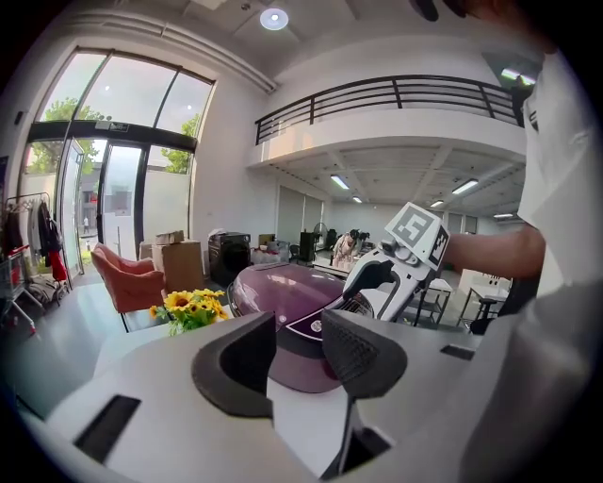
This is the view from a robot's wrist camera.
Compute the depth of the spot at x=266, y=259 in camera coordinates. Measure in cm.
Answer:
It's about 314.8 cm away.
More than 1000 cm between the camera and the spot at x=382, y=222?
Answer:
No.
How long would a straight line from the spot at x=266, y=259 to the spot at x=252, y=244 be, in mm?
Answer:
My estimate is 811 mm.
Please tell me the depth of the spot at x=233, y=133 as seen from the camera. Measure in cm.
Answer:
Its depth is about 261.1 cm.
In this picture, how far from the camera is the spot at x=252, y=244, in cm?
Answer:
Maybe 369.3 cm.
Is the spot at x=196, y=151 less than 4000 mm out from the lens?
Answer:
Yes.
